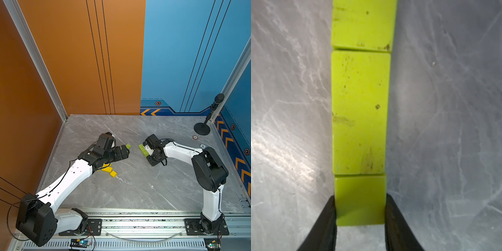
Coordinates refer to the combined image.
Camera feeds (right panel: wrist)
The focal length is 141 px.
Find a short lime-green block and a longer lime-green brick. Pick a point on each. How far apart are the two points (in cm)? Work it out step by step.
Short lime-green block: at (360, 190), depth ≈ 8.1 cm
Longer lime-green brick: at (360, 111), depth ≈ 7.2 cm
Offset across the image ≈ 4.2 cm
Depth offset = 8.1 - 7.2 = 0.9 cm
Total distance = √(offset across the image² + depth offset²) = √(4.2² + 0.9²) = 4.3 cm
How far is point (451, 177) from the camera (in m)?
0.100
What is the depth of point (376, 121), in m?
0.074
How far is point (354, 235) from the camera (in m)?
0.105
